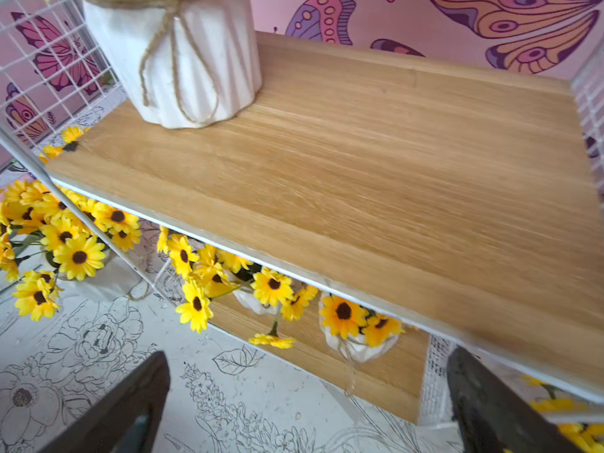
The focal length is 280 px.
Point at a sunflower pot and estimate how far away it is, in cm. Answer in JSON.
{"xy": [212, 62], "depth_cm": 15.8}
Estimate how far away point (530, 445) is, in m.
0.06
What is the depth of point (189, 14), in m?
0.14
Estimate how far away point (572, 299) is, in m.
0.11
